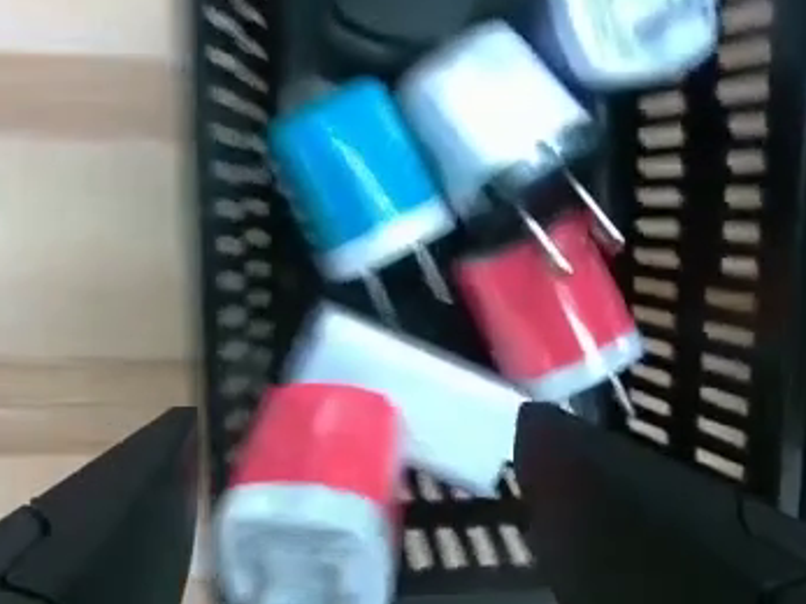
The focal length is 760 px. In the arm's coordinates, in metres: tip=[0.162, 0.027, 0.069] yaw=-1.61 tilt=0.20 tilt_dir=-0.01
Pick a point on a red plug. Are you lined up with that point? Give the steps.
Red plug: pixel (553, 312)
Going straight down, the gripper lands at: (362, 399)
Offset right in the picture ≈ 0.043 m
Offset up in the picture ≈ 0.013 m
Picture right, in the arm's axes = (cos(yaw), sin(yaw)) = (cos(-1.61), sin(-1.61)) = (-0.039, -0.999)
Picture up, in the arm's axes = (-sin(yaw), cos(yaw)) = (0.999, -0.039)
Move = offset right · picture right + offset up · picture up = 0.043 · (-0.039, -0.999) + 0.013 · (0.999, -0.039) = (0.011, -0.043) m
Goal = tip + move = (0.162, 0.027) + (0.011, -0.043) = (0.173, -0.016) m
Length of the move = √(0.011² + (-0.043)²) = 0.044 m
Lined up (within 0.02 m)? 0.044 ≥ 0.02, so no
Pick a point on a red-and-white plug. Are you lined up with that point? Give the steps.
Red-and-white plug: pixel (321, 484)
Going straight down, the gripper lands at: (362, 399)
Offset right in the picture ≈ -0.008 m
Offset up in the picture ≈ -0.009 m
Picture right, in the arm's axes = (cos(yaw), sin(yaw)) = (cos(-1.61), sin(-1.61)) = (-0.039, -0.999)
Picture up, in the arm's axes = (-sin(yaw), cos(yaw)) = (0.999, -0.039)
Move = offset right · picture right + offset up · picture up = -0.008 · (-0.039, -0.999) + (-0.009) · (0.999, -0.039) = (-0.009, 0.008) m
Goal = tip + move = (0.162, 0.027) + (-0.009, 0.008) = (0.153, 0.035) m
Length of the move = √((-0.009)² + 0.008²) = 0.012 m
Lined up (within 0.02 m)? 0.012 < 0.02, so yes
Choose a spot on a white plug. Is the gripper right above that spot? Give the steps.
White plug: pixel (498, 103)
Going straight down, the gripper lands at: (362, 399)
Offset right in the picture ≈ 0.027 m
Offset up in the picture ≈ 0.055 m
Picture right, in the arm's axes = (cos(yaw), sin(yaw)) = (cos(-1.61), sin(-1.61)) = (-0.039, -0.999)
Picture up, in the arm's axes = (-sin(yaw), cos(yaw)) = (0.999, -0.039)
Move = offset right · picture right + offset up · picture up = 0.027 · (-0.039, -0.999) + 0.055 · (0.999, -0.039) = (0.054, -0.029) m
Goal = tip + move = (0.162, 0.027) + (0.054, -0.029) = (0.216, -0.002) m
Length of the move = √(0.054² + (-0.029)²) = 0.061 m
Lined up (within 0.02 m)? 0.061 ≥ 0.02, so no
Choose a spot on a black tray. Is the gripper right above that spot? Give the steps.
Black tray: pixel (730, 254)
Going straight down, the gripper lands at: (362, 399)
Offset right in the picture ≈ 0.075 m
Offset up in the picture ≈ 0.026 m
Picture right, in the arm's axes = (cos(yaw), sin(yaw)) = (cos(-1.61), sin(-1.61)) = (-0.039, -0.999)
Picture up, in the arm's axes = (-sin(yaw), cos(yaw)) = (0.999, -0.039)
Move = offset right · picture right + offset up · picture up = 0.075 · (-0.039, -0.999) + 0.026 · (0.999, -0.039) = (0.023, -0.076) m
Goal = tip + move = (0.162, 0.027) + (0.023, -0.076) = (0.185, -0.049) m
Length of the move = √(0.023² + (-0.076)²) = 0.079 m
Lined up (within 0.02 m)? 0.079 ≥ 0.02, so no
